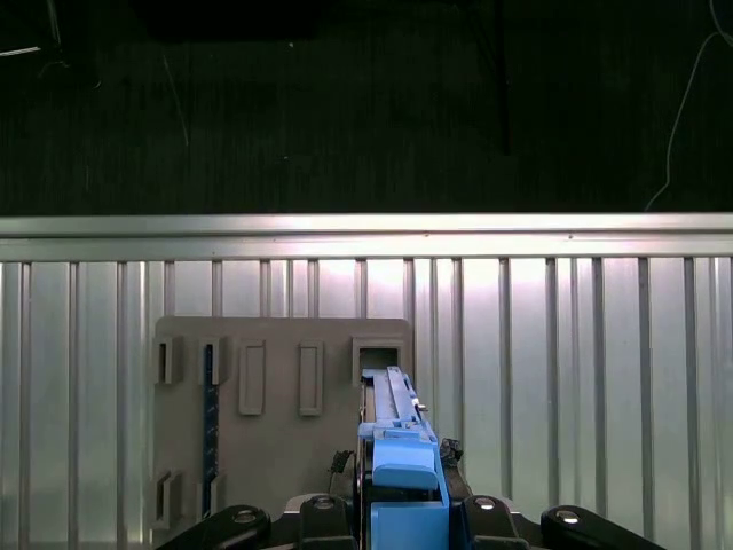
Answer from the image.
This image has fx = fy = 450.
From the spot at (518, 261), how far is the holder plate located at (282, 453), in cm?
24.8
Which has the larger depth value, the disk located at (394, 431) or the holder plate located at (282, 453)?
holder plate
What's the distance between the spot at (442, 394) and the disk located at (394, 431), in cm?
24.2
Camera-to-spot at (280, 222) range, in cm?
37.3
